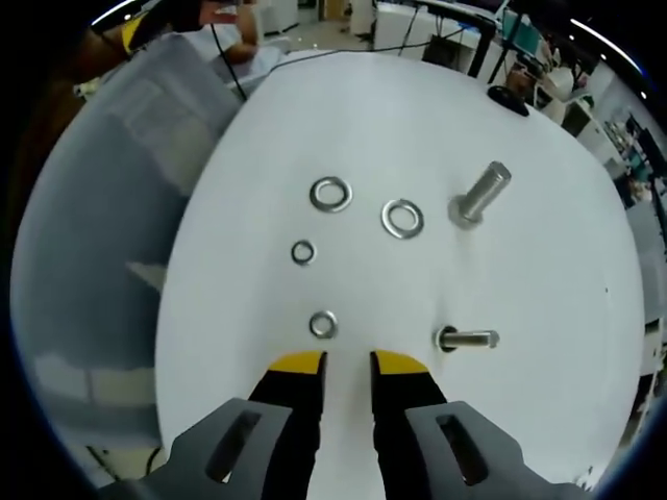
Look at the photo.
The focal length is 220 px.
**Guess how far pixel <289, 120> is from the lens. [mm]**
217 millimeters

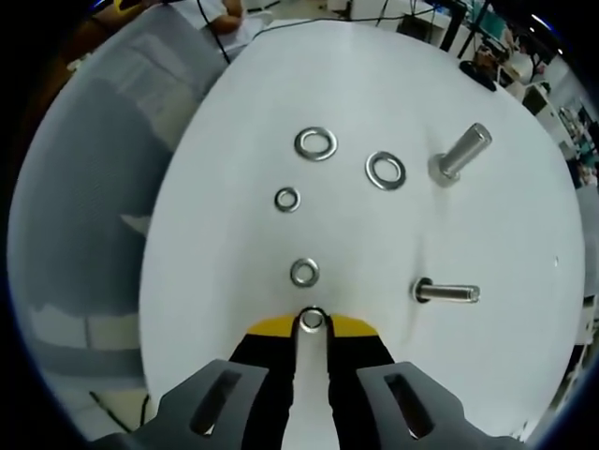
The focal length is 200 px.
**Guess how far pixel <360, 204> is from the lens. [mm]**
141 millimeters

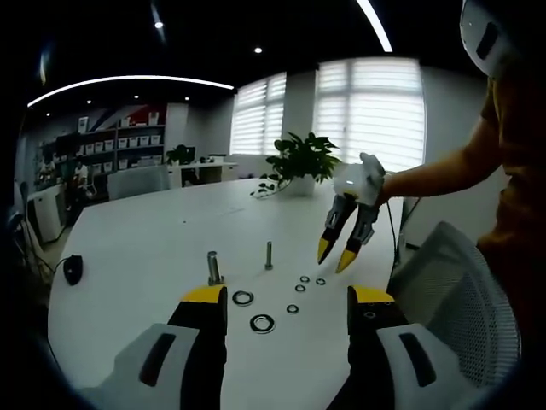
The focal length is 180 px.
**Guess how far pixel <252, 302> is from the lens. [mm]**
265 millimeters

